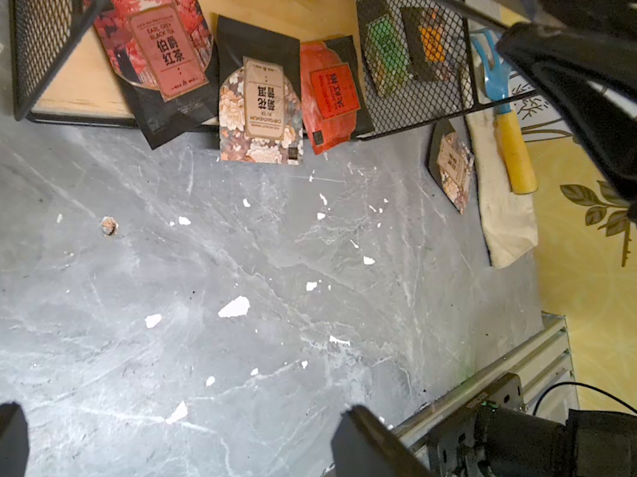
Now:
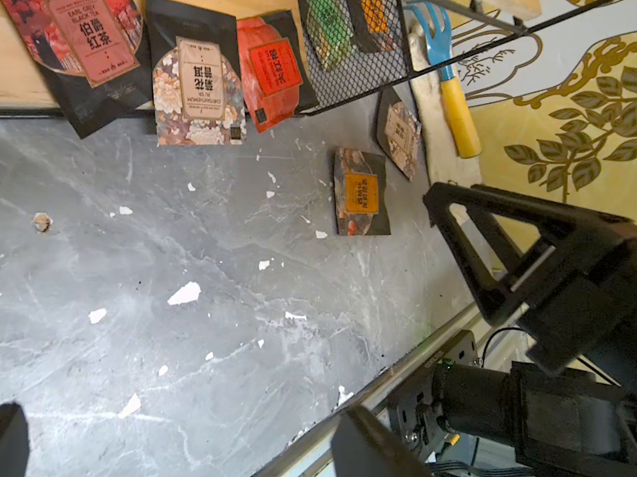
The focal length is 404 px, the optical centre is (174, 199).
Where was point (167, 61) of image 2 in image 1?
[233, 80]
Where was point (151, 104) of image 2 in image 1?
[216, 120]
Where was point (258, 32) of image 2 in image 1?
[320, 56]
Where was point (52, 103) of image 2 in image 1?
[127, 113]
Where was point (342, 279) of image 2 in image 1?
[387, 307]
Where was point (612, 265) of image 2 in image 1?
moved
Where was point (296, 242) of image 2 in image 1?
[344, 266]
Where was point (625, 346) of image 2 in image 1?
moved
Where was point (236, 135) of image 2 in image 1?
[293, 155]
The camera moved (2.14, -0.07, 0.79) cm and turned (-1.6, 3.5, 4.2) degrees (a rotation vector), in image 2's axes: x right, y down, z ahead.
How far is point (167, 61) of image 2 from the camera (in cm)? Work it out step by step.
Same point in image 1: (233, 80)
Lens distortion: small, but non-square pixels can throw off triangulation
Depth by eye ≈ 25.6 cm
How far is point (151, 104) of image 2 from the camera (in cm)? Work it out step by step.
Same point in image 1: (216, 120)
Lens distortion: small
With the camera's turn undone = (216, 120) rotated by (1.6, -3.5, -4.2) degrees = (185, 107)
Disparity in x = 185 − 151 = 34 px
Pixels from centre = 185 − 174 = 11 px
Depth = (focal length × move right − pixels from centre × move ahead) / disparity = (404 × 2.14 − 11 × 0.79) / 34 = (864.56 − 8.69) / 34 = 855.87 / 34 = 25.2 cm
